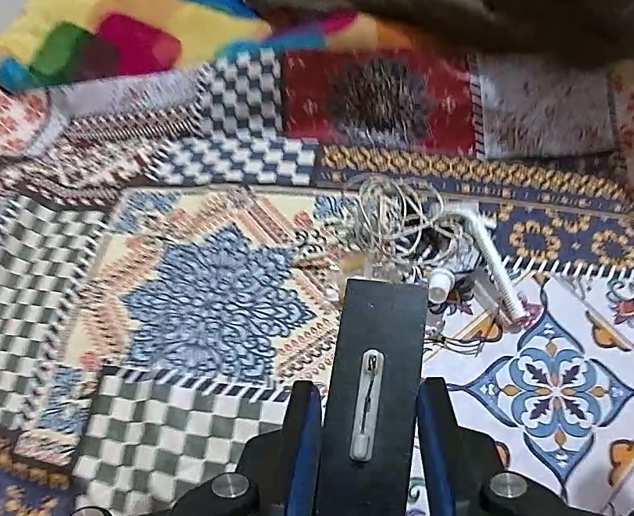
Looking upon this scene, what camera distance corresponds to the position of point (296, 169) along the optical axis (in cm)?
40.6

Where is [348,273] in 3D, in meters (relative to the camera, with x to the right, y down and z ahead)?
(0.022, 0.011, 0.335)

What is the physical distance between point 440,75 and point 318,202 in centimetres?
20.7

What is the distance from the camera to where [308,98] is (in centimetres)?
49.4

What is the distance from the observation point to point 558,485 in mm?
231

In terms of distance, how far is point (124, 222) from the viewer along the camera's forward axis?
38.5 centimetres

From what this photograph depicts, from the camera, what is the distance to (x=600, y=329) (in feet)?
0.962

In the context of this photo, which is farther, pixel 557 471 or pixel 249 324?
pixel 249 324

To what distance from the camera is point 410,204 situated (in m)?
0.374

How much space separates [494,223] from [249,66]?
0.311 m

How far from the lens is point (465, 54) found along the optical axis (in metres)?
0.451

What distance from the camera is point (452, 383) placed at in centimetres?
27.9

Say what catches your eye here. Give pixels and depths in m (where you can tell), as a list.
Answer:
- small white bottle [439,287]
- patchwork bedspread [184,287]: 0.333 m
- flat black card [379,389]: 0.119 m
- white tube [492,264]: 0.308 m

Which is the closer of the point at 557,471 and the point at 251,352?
the point at 557,471

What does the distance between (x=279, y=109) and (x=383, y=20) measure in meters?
0.147

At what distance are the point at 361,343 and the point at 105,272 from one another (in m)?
0.288

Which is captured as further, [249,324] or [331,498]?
[249,324]

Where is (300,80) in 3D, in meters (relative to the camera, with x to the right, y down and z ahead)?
(-0.020, -0.188, 0.485)
